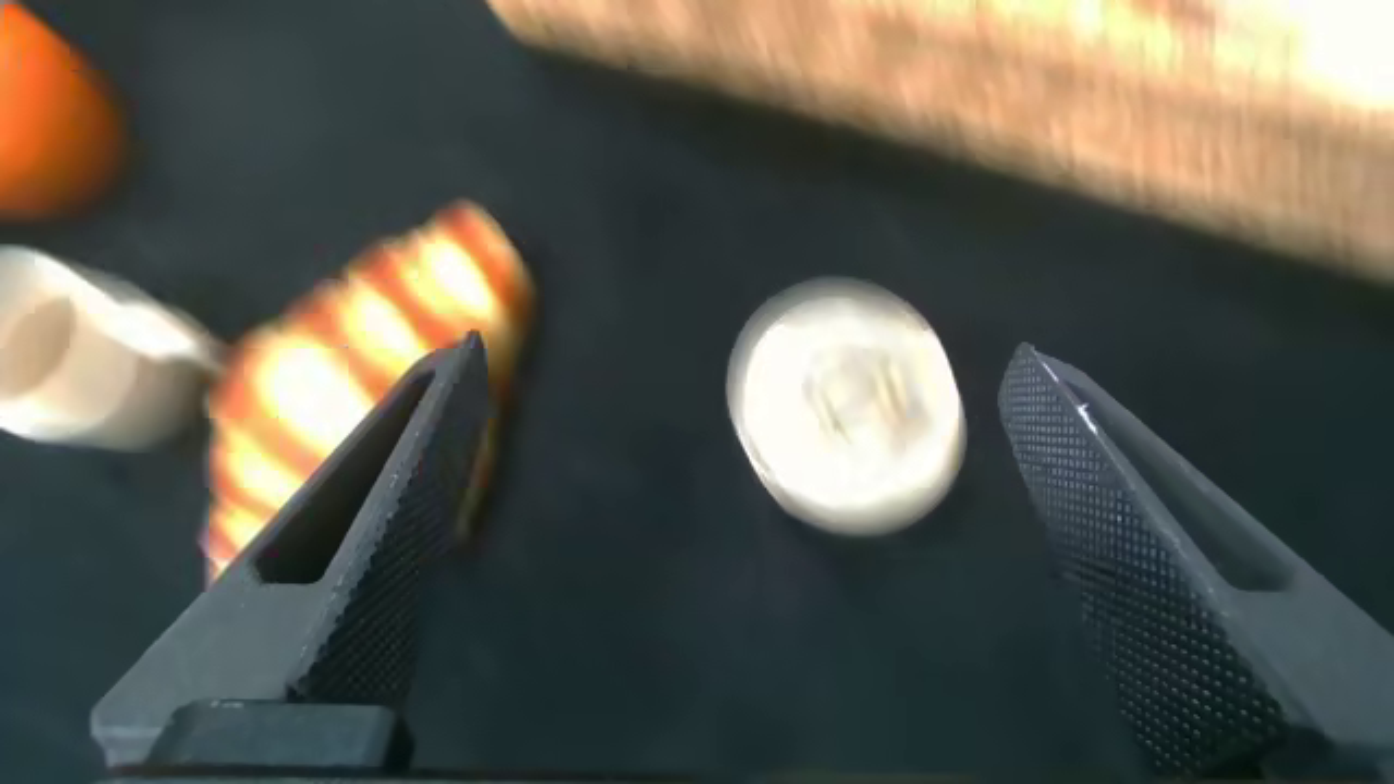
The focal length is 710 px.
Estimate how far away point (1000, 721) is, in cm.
22.4
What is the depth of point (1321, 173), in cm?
20.7
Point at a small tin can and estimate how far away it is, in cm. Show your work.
Pixel: (844, 403)
Opposite edges: (750, 456), (945, 359)
Apparent size = sqrt((945 - 750)^2 + (456 - 359)^2) = 218 px
Real size: about 6.4 cm
Depth = focal length * real size / apparent size = 710 * 6.4 / 218 = 20.8 cm
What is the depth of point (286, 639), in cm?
7.5
